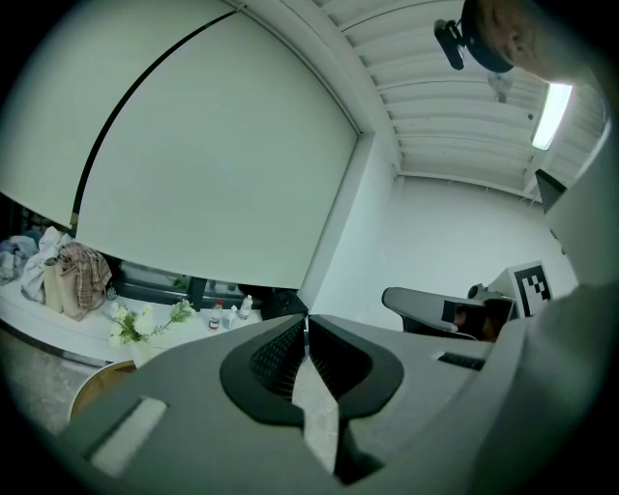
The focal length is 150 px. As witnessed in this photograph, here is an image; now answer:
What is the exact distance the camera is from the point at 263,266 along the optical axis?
43.26 inches

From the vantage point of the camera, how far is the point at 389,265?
1.95 m

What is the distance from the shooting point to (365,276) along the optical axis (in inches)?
81.05

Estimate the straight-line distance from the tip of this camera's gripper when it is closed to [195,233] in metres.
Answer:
0.91

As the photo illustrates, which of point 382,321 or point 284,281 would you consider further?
point 382,321

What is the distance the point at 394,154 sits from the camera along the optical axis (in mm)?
1735

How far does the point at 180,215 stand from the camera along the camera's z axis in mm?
641

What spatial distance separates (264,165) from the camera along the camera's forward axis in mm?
893

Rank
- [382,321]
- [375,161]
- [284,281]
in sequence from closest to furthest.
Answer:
[284,281] → [375,161] → [382,321]

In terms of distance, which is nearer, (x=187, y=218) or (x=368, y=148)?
(x=187, y=218)

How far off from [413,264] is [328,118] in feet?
6.69

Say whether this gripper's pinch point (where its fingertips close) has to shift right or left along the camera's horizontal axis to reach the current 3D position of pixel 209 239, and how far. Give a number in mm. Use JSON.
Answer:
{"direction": "left", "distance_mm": 603}

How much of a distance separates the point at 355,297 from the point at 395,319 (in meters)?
0.64

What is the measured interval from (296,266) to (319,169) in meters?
0.91

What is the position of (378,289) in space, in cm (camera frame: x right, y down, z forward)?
(101.9, 64.1, 194.5)

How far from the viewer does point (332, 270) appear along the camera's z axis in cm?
139.2

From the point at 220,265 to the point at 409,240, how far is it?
7.467 feet

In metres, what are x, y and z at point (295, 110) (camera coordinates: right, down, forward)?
(-0.098, -1.051, 0.897)

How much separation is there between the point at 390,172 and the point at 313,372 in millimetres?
2741

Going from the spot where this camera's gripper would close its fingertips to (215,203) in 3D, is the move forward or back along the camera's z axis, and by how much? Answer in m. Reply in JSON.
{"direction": "forward", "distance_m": 0.647}

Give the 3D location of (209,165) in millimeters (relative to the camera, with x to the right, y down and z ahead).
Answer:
(-557, -450, 673)

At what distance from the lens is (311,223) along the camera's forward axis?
1.34 meters

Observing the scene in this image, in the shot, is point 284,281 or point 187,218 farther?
point 284,281

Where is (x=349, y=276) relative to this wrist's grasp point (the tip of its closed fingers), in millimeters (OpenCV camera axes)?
(490, 328, 1586)

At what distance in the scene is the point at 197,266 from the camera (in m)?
0.77

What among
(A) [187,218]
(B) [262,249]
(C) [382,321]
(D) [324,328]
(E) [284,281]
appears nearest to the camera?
(D) [324,328]

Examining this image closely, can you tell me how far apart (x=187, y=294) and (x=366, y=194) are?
1910 millimetres
